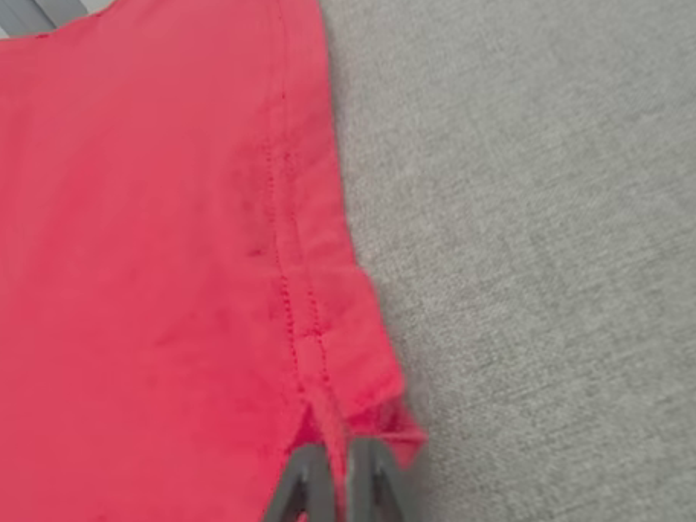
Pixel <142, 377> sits 16.4 cm from the camera.
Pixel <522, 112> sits 17.6 cm from the camera.
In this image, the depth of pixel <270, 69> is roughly 22.4 cm.
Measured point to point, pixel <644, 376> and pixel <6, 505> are 13.1 cm apart.
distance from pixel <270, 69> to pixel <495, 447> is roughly 13.9 cm
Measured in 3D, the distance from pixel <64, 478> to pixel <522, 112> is 12.8 cm.
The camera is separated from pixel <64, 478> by 15.3 cm.
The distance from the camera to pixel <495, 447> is 12.3 cm.
